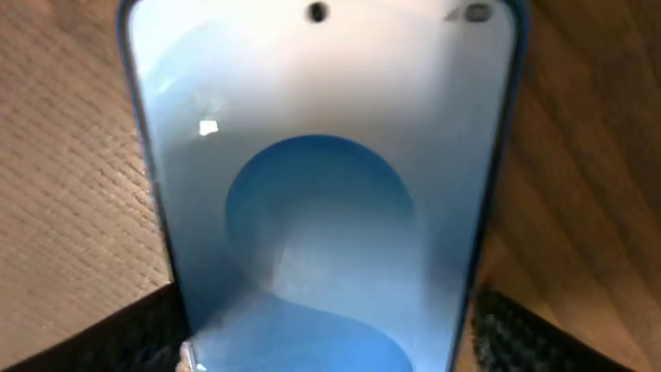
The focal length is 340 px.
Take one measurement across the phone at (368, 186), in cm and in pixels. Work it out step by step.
True size ≈ 8.4 cm
Opposite edges: (152, 186), (493, 186)
Size in pixels = 493 - 152 = 341 px
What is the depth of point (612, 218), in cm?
8.4
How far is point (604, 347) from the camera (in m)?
0.10
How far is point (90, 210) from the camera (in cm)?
8.6
